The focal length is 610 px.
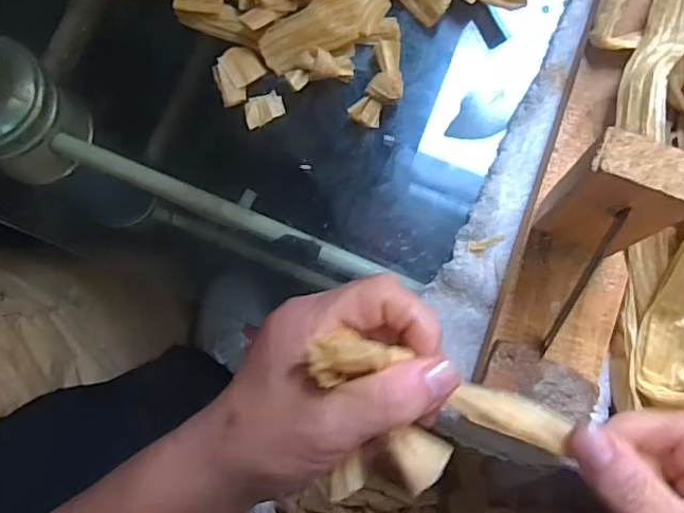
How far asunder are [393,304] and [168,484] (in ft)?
0.402

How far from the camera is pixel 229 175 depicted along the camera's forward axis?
75.6 centimetres

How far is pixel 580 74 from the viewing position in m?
0.335

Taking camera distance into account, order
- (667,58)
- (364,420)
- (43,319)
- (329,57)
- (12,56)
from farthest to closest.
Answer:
(43,319) > (12,56) > (329,57) > (667,58) > (364,420)

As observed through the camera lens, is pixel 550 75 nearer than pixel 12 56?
Yes

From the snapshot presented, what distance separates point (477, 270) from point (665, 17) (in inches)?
6.52

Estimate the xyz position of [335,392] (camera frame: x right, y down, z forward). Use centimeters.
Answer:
(-0.3, 5.2, 23.2)

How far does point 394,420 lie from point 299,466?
0.043 meters

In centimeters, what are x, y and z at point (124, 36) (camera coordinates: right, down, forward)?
(-22.3, -22.6, 63.6)

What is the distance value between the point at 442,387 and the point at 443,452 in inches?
1.36

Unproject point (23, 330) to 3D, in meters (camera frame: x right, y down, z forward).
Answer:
(-0.249, 0.058, 0.488)

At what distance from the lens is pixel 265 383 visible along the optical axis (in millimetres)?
245

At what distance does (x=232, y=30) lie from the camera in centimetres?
36.0

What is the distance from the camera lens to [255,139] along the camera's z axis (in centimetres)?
75.5

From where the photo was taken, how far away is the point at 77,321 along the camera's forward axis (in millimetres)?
569

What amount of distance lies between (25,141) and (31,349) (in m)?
0.160

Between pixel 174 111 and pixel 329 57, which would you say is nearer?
pixel 329 57

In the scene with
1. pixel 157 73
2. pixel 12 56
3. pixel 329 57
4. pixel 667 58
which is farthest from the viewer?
pixel 157 73

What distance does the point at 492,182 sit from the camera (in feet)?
1.125

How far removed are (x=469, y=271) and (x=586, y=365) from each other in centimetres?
7.8

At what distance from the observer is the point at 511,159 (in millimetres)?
345

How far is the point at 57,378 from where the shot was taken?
491mm
